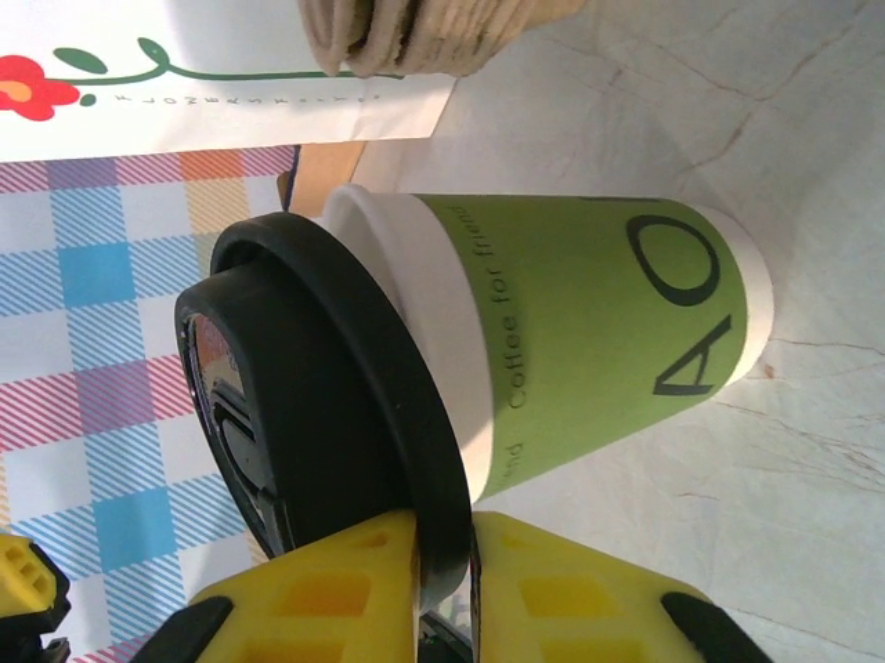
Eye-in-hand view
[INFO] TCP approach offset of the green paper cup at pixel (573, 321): 4 cm
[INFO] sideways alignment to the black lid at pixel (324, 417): 2 cm left
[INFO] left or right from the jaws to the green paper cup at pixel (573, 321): Right
